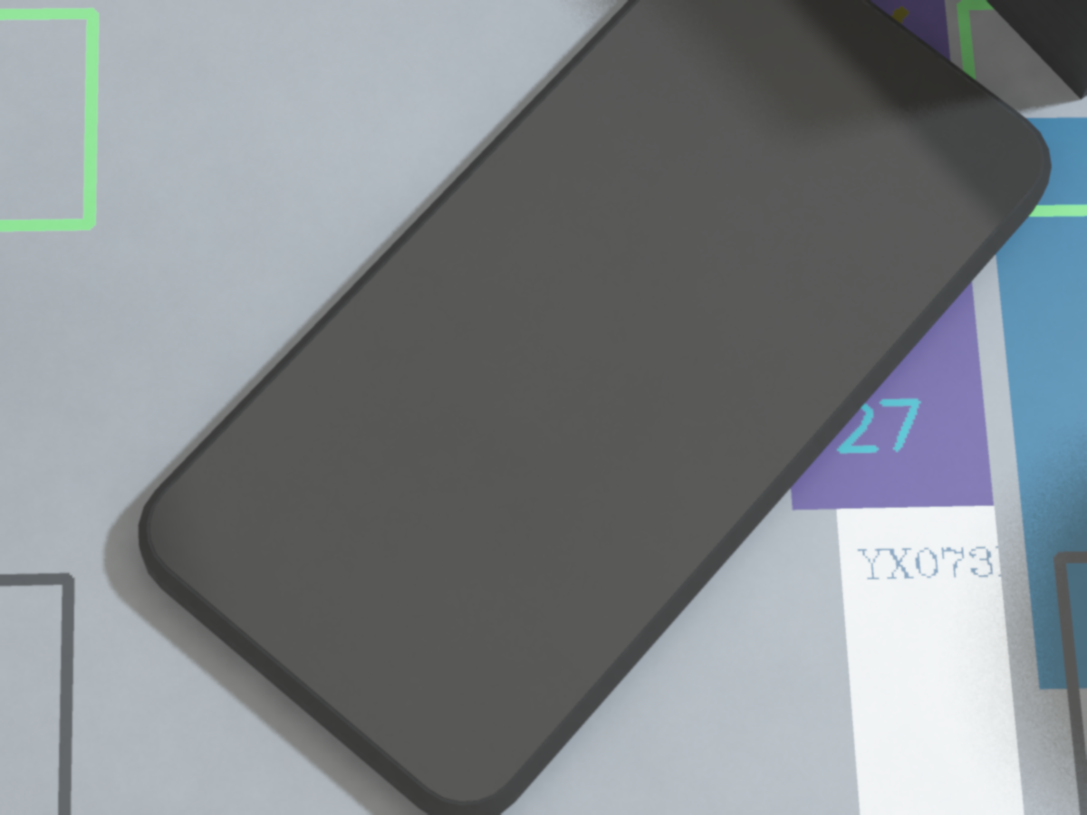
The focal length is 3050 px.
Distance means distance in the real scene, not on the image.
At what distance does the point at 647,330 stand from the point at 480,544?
45 millimetres

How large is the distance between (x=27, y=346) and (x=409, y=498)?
0.068m

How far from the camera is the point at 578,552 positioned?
0.472 meters

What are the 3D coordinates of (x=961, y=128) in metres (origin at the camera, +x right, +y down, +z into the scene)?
(0.069, -0.046, 0.502)

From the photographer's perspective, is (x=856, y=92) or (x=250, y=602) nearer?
(x=250, y=602)

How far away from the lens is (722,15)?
50.7 centimetres

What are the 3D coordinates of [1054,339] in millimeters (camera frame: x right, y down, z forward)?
(84, -11, 498)

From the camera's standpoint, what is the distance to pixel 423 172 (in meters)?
0.503

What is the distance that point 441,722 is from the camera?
461 millimetres

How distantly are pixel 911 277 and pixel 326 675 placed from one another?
0.115 meters

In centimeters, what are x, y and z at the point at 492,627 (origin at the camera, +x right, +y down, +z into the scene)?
(-0.8, 3.4, 46.7)

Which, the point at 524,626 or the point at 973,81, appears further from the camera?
the point at 973,81

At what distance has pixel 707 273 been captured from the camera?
490mm

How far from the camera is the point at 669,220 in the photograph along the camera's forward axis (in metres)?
0.493

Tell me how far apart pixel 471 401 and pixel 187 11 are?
0.287 feet

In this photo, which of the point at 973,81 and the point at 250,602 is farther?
the point at 973,81

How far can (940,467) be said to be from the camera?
0.489 m

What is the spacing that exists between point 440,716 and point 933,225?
115 millimetres

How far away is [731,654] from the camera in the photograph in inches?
18.74

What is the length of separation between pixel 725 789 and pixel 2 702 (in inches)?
4.40

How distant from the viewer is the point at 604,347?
1.590 feet
